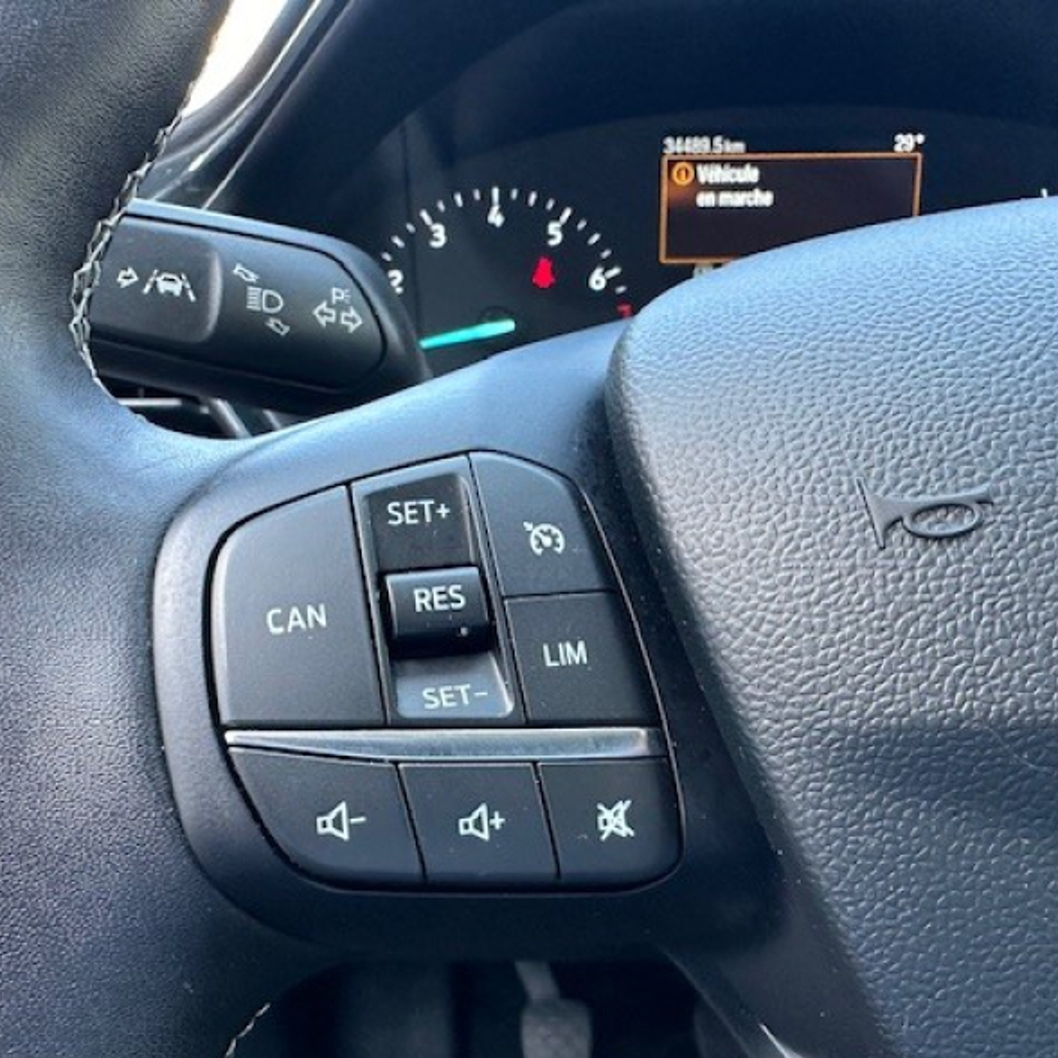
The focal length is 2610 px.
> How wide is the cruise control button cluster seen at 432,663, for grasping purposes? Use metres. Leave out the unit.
0.064
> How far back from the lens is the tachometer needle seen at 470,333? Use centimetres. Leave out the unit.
61.9
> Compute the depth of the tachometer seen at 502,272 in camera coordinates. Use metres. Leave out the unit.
0.620
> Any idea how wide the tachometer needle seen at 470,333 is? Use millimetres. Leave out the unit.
4
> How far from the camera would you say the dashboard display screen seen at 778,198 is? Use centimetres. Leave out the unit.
62.0
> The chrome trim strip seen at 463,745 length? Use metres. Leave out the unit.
0.051
